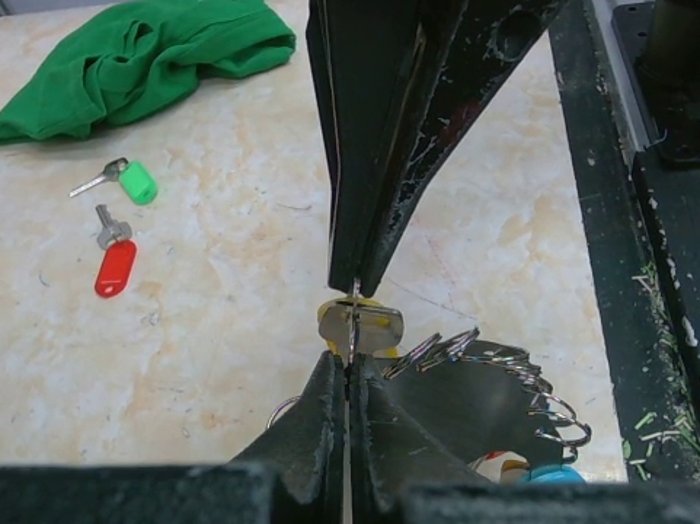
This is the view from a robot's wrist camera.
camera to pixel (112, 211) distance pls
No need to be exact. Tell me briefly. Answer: Somewhere near 43 cm.
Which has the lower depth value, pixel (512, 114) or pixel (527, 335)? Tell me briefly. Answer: Looks like pixel (527, 335).
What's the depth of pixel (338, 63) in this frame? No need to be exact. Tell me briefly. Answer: 11 cm from the camera.
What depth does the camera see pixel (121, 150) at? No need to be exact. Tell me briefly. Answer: 48 cm from the camera.
